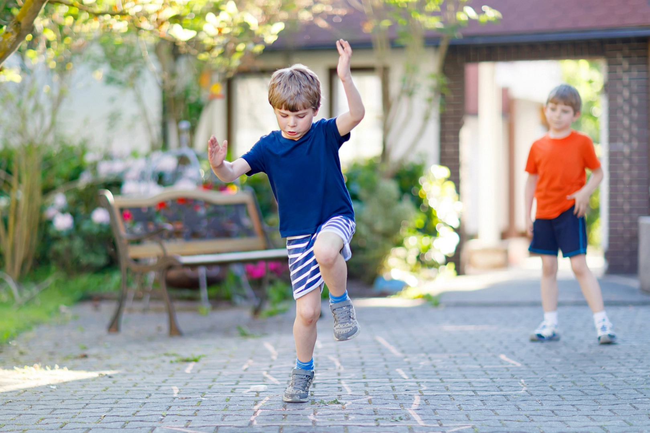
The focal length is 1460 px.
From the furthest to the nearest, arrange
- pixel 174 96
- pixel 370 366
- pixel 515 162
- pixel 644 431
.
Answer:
pixel 515 162
pixel 174 96
pixel 370 366
pixel 644 431

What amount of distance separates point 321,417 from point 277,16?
1103 cm

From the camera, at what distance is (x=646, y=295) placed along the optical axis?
612 inches

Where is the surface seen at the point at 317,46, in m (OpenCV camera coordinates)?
(-0.10, -2.42, 20.83)

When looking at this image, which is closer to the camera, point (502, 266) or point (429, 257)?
point (429, 257)

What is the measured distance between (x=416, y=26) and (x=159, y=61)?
3.90m

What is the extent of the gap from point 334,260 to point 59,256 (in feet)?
42.1

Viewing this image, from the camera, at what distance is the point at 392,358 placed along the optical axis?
9781 mm

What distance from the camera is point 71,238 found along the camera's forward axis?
18.9 m

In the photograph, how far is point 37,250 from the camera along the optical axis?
63.0 feet

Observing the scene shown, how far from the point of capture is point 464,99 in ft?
68.9

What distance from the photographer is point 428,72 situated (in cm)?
2080

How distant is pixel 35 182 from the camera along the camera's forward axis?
17.4 metres

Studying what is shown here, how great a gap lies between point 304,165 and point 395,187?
34.7 ft

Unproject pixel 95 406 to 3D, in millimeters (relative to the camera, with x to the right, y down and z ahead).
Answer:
(-1157, 958, 7391)

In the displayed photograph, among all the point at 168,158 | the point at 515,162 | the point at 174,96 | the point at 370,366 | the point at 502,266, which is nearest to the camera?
the point at 370,366

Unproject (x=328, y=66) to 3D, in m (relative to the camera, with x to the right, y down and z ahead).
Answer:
(0.05, -2.26, 22.02)

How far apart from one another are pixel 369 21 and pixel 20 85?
437 cm

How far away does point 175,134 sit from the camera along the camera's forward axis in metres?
21.6

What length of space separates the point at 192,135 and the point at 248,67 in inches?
51.5

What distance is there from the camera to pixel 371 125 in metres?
22.2

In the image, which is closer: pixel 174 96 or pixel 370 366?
pixel 370 366

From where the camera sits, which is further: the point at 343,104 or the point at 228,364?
the point at 343,104
